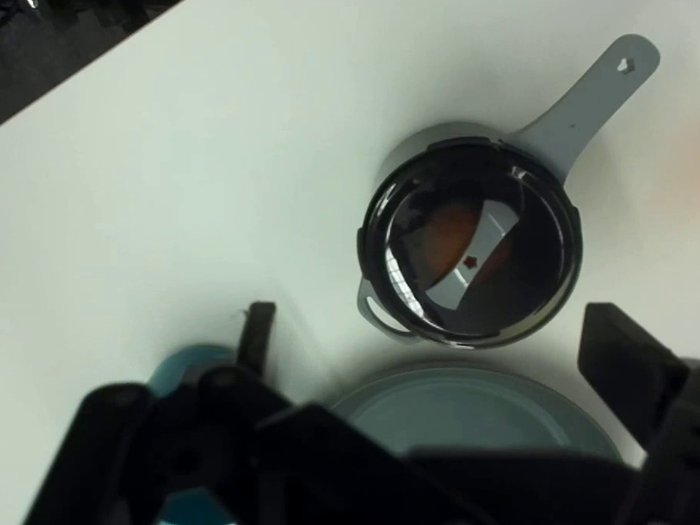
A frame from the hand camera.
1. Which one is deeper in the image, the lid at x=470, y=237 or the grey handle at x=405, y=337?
My answer is the grey handle.
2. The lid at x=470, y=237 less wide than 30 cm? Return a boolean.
True
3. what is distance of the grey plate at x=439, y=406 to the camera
44.0 cm from the camera.
